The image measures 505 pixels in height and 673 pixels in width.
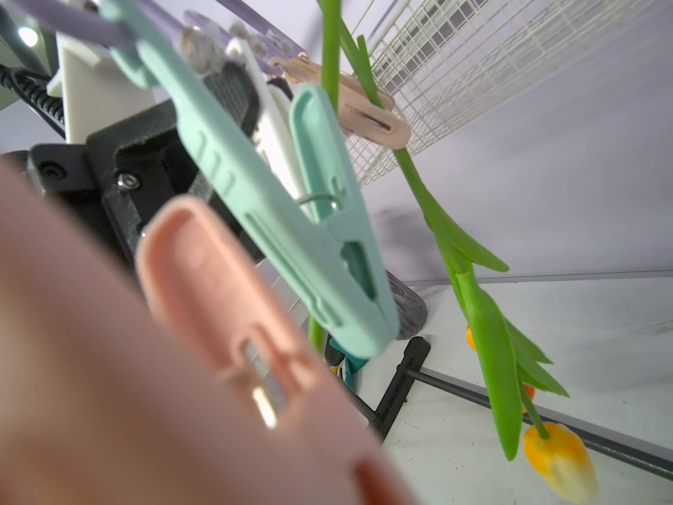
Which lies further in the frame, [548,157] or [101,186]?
[548,157]

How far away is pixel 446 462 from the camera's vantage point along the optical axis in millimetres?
384

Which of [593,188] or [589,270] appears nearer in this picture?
[593,188]

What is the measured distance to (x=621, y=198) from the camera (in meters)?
0.354

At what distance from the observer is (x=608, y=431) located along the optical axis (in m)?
0.303

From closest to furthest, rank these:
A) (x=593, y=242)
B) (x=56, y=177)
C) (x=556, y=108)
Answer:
(x=56, y=177) < (x=556, y=108) < (x=593, y=242)

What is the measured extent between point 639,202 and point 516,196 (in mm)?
118

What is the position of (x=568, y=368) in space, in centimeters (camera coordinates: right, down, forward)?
(27.3, 12.8, 36.5)

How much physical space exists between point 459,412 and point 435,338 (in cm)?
14.1

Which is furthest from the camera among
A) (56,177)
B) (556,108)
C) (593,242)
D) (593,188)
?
(593,242)

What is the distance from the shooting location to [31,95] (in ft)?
0.422

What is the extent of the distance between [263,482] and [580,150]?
1.431ft

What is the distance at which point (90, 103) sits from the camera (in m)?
0.120

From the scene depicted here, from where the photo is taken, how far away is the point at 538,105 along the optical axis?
1.100ft

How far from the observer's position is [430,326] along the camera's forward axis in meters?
0.575

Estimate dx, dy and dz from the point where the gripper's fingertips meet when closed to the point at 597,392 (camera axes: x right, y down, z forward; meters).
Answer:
(0.284, 0.091, 0.235)

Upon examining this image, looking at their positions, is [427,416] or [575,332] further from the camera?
[427,416]

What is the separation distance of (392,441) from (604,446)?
25.7 cm

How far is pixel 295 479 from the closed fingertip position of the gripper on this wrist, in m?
0.045

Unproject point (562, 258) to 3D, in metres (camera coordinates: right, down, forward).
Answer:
(0.334, 0.007, 0.453)

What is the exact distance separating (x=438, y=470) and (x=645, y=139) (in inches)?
16.28

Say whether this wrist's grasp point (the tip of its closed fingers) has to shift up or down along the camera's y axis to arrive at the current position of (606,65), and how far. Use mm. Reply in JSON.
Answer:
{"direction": "up", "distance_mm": 211}

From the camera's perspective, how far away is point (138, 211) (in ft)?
0.317

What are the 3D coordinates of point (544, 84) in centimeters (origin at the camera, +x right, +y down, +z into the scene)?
(22.0, -16.8, 32.0)

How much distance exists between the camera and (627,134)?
12.24 inches

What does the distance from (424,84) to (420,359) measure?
1.345ft

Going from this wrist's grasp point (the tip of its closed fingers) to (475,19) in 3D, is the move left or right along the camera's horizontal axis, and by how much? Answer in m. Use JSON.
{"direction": "right", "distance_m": 0.148}
